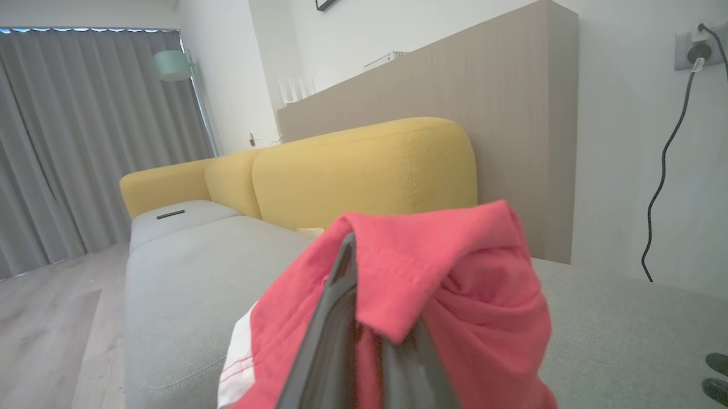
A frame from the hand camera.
Prompt: Measure the straight-line distance from the point at (661, 222) to the point at (271, 84). Use millimetres.
Response: 1900 mm

Prompt: If you stretched a string from the point at (210, 352) straight to the point at (667, 114), how long would it be? Use millimetres.
Response: 1186 mm

Prompt: distance from camera to the point at (556, 253)? Use millimetres.
Response: 823 mm

